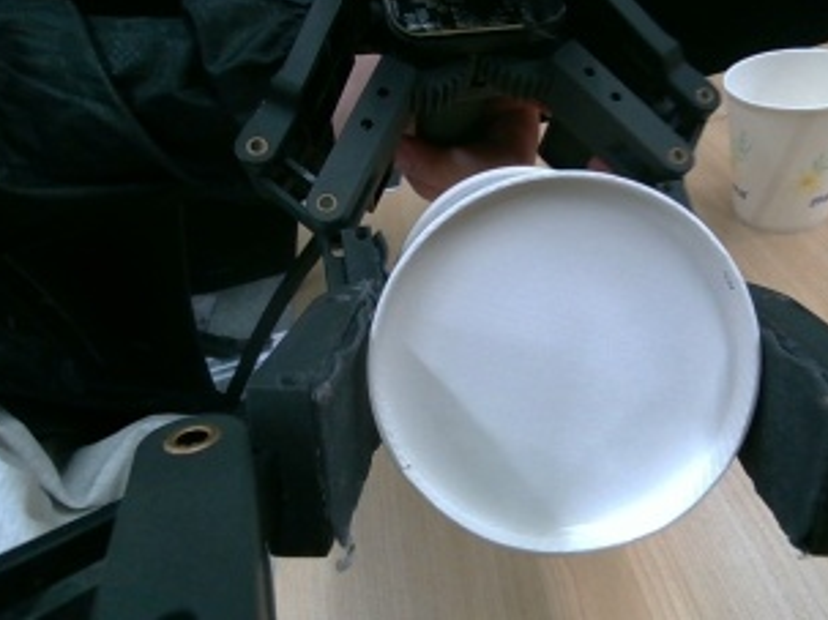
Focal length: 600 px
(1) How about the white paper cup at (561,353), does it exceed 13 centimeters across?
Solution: No
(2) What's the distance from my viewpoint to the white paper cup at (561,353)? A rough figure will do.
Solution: The camera is 8 centimeters from the white paper cup at (561,353).
